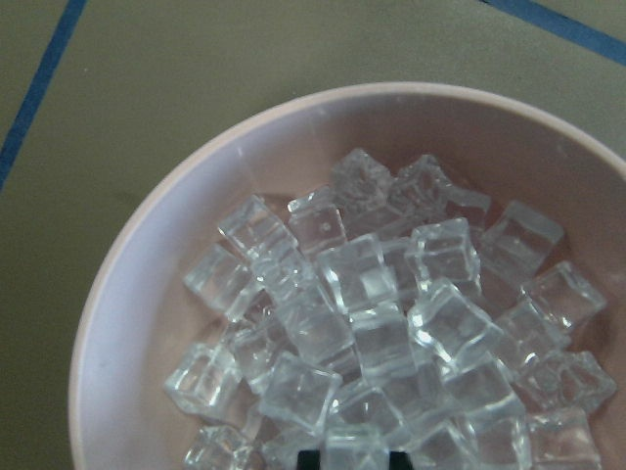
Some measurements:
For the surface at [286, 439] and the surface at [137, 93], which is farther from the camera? The surface at [137, 93] is further away.
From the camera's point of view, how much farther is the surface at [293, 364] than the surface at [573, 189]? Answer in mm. Estimated 27 mm.
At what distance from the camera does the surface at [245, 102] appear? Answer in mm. Depth: 236 mm.
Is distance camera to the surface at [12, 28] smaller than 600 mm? yes
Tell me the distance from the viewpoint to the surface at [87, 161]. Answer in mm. The depth is 242 mm.
